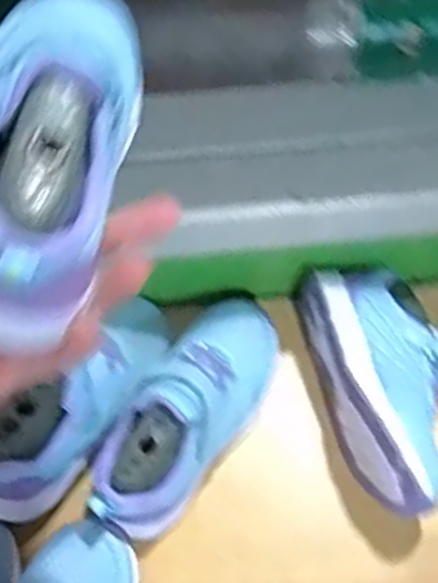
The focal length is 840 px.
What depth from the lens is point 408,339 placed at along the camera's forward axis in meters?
0.584

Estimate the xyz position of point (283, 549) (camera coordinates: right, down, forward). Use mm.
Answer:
(45, 178, 582)

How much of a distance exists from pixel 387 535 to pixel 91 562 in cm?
20.5

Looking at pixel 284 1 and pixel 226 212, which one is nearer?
pixel 284 1

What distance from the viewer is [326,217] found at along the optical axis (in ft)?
1.812

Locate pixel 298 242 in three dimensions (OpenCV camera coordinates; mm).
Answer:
(54, -33, 572)

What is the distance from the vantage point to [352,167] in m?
0.560

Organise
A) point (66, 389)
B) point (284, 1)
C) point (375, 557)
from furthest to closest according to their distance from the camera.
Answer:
point (375, 557) → point (66, 389) → point (284, 1)

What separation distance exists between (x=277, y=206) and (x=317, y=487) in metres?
0.205

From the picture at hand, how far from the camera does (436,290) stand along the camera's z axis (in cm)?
65.4

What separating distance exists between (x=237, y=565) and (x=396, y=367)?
174 mm

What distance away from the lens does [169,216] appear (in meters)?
0.396

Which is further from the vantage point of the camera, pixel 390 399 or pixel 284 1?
pixel 390 399

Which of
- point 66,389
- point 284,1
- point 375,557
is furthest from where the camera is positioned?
point 375,557

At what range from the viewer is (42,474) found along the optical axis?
0.538 m

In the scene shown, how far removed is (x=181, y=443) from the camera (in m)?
0.533

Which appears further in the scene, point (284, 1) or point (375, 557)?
point (375, 557)

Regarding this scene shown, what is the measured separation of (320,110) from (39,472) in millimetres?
305

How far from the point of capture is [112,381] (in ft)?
1.869

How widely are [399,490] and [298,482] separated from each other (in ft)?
0.272

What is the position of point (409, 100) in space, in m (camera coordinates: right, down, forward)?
(0.131, -0.132, 0.576)

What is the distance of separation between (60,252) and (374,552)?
0.376 metres

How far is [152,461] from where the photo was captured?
1.710 feet
